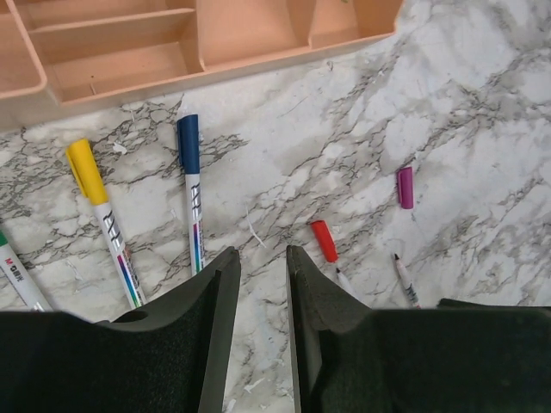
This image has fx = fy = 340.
Which way in the image should the blue cap near (188, 125) be dragged so it ends up nearer the red cap near (320, 228), right or left?
(a) left (b) right
Answer:
(b)
Sweeping upward from the bottom border of the picture, would the red cap near (320, 228) be reached after the blue cap near (188, 125)?
(a) yes (b) no
Answer:
(b)
If the blue cap near (188, 125) and the red cap near (320, 228) were packed into a tray keeping their left-to-right order from the photo, which end would the blue cap near (188, 125) go in, right or left?
(a) right (b) left
Answer:
(b)
